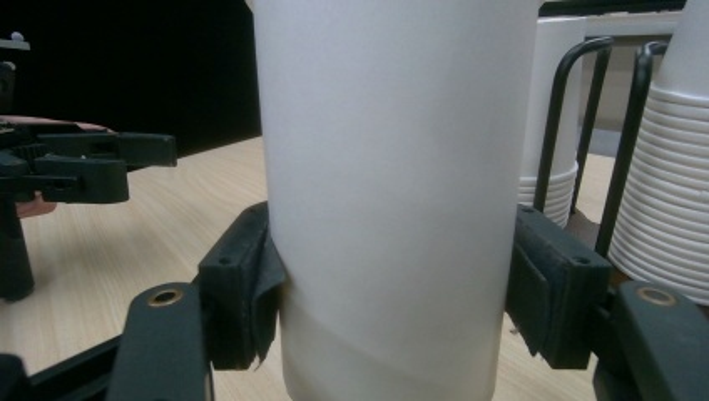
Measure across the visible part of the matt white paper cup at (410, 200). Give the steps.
True size ~ 4.9 cm
Edge pixels: (270, 200), (515, 200)
Apparent size = 515 - 270 = 245 px
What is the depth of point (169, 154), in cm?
28.2
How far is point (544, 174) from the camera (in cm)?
21.0
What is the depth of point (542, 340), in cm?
7.2
